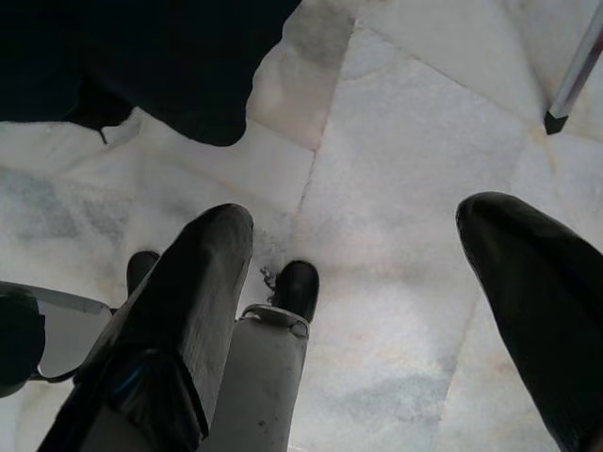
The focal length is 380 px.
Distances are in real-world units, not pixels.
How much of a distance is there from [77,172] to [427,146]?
1.892 feet

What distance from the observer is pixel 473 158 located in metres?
0.611

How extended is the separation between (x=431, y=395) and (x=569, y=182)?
16.36 inches

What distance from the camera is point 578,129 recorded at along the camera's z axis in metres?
0.605

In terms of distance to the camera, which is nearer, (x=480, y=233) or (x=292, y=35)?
(x=480, y=233)

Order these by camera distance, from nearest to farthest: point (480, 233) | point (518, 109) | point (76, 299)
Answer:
point (480, 233) → point (76, 299) → point (518, 109)

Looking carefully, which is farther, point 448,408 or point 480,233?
point 448,408

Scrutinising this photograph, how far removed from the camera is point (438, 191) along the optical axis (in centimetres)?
61.3

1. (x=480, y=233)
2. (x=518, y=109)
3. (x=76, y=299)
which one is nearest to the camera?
(x=480, y=233)

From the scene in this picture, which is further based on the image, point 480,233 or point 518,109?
point 518,109

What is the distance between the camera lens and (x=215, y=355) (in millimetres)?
69

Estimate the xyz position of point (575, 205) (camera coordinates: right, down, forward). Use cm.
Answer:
(44.5, -2.7, 60.8)

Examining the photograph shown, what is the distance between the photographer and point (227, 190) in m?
0.622

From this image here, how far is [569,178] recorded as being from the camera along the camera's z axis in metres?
0.607

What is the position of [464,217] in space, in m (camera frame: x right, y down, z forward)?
(0.042, -0.001, 0.097)

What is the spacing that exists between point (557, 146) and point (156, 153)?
2.136 ft

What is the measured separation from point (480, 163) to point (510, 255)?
1.953ft

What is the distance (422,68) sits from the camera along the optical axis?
612 millimetres

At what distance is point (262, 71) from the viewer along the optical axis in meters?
0.619

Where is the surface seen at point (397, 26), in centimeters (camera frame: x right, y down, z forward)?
(15.7, -31.8, 61.3)

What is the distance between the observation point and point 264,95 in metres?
0.620

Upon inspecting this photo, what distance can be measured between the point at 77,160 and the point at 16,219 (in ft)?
0.476

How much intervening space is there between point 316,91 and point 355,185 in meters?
0.167
